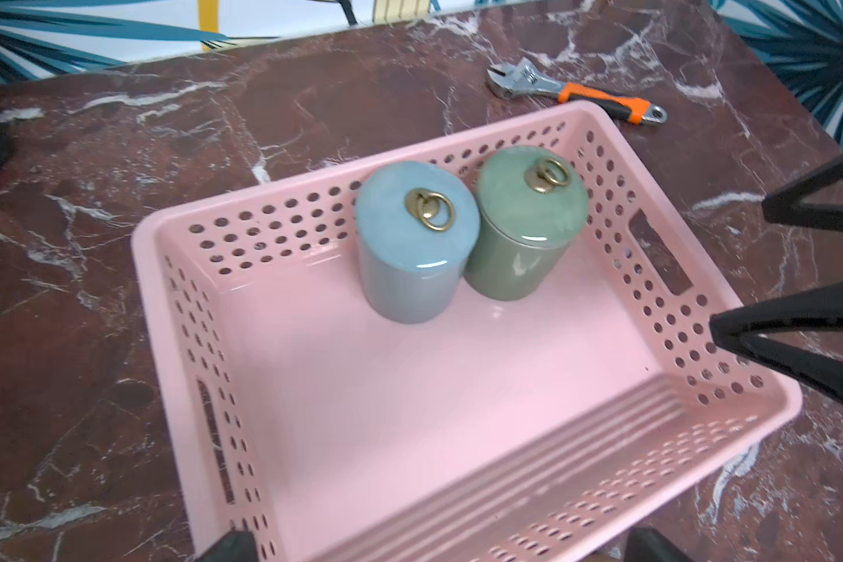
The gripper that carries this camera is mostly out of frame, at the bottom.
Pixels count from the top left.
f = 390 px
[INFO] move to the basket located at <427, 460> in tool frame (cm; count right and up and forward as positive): [-0.9, -11.7, 14.3]
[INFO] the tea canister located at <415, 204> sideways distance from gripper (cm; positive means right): -1.5
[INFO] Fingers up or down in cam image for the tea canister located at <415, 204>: up
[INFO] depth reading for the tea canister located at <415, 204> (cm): 23.6
